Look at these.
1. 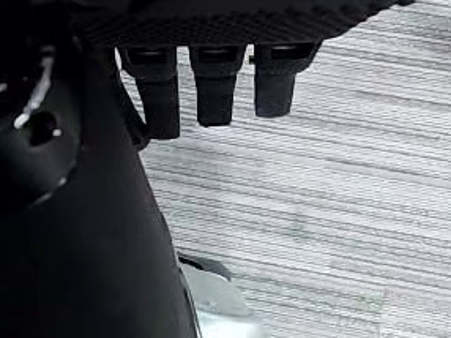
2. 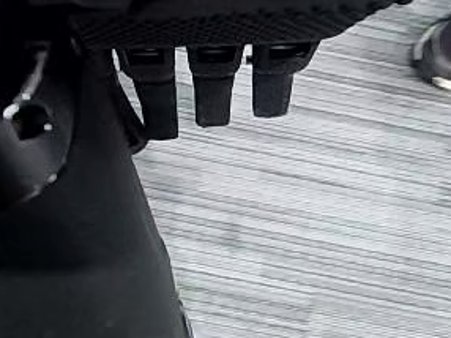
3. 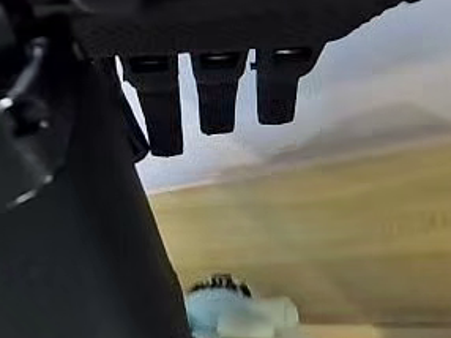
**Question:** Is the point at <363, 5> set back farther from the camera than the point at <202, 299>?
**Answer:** No

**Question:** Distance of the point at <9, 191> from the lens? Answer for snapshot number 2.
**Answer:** Roughly 6 centimeters

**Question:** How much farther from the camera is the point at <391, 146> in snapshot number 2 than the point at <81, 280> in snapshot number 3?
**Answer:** 61 centimeters

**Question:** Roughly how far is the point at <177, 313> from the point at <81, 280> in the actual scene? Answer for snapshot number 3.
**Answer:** Roughly 2 centimeters

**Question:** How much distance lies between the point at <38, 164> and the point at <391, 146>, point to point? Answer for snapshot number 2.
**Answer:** Roughly 66 centimeters

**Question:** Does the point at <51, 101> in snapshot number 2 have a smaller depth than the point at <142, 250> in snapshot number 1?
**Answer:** Yes

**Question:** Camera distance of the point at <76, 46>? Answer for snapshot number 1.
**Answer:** Roughly 6 centimeters

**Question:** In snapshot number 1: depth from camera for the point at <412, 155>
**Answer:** Roughly 65 centimeters

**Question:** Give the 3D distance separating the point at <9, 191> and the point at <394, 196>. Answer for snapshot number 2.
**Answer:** Roughly 65 centimeters

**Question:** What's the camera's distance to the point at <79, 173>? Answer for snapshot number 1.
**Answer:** Roughly 7 centimeters

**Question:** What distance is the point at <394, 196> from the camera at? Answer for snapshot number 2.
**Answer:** Roughly 66 centimeters

